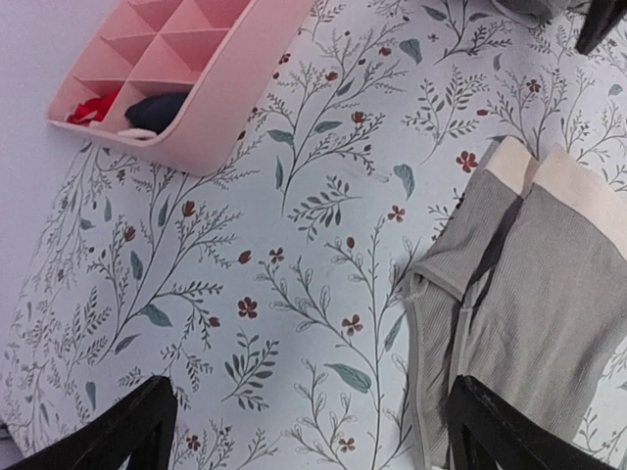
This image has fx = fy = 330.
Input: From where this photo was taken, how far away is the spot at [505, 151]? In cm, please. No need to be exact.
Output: Roughly 21 centimeters
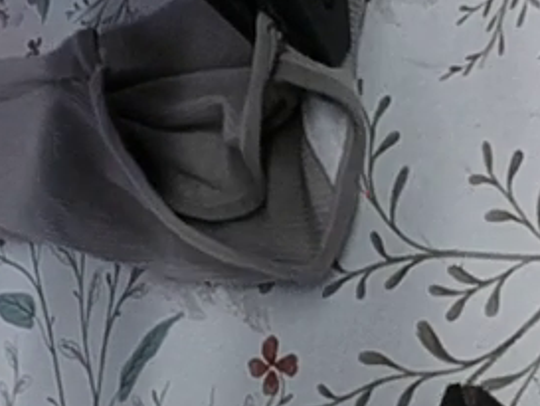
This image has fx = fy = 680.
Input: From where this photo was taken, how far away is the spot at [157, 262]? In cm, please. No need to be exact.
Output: Roughly 21 centimeters
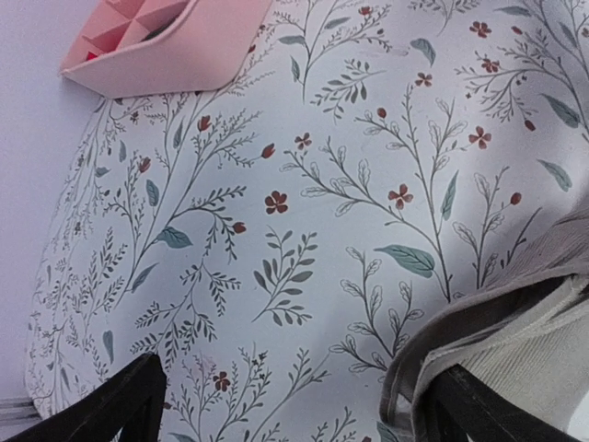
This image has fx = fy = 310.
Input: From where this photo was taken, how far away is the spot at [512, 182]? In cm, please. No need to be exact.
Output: Roughly 15 centimeters
